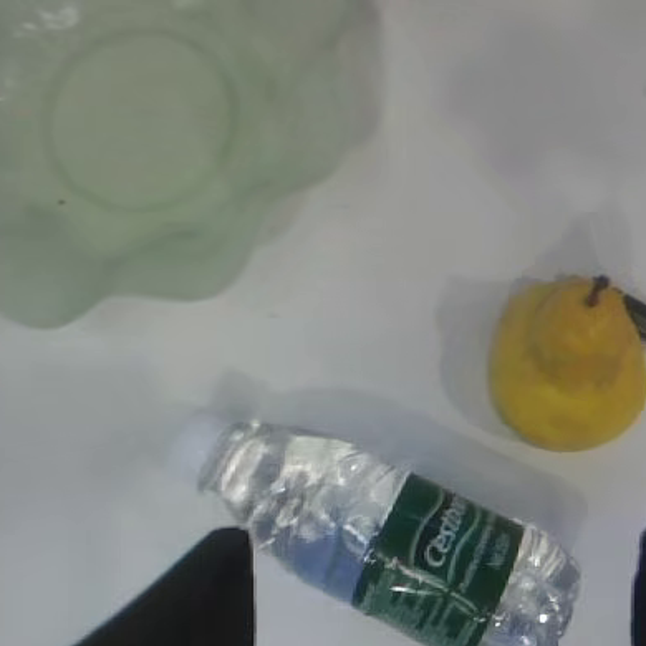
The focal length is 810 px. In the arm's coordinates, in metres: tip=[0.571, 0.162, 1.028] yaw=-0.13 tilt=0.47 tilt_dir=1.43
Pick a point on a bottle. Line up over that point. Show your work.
Bottle: at (471, 580)
Spot straight below the gripper: (433, 500)
Offset right in the image ≈ 0.015 m
Offset up in the image ≈ -0.029 m
Image right, in the arm's axes = (cos(yaw), sin(yaw)) = (cos(-0.13), sin(-0.13)) = (0.992, -0.130)
Image up, in the arm's axes = (-sin(yaw), cos(yaw)) = (0.130, 0.992)
Move = offset right × image right + offset up × image up = 0.015 × (0.992, -0.130) + (-0.029) × (0.130, 0.992) = (0.011, -0.031) m
New position = tip + move = (0.571, 0.162) + (0.011, -0.031) = (0.582, 0.131) m
Length of the move = √(0.011² + (-0.031)²) = 0.033 m
Lined up before the move (within 0.02 m)? 0.033 ≥ 0.02, so no
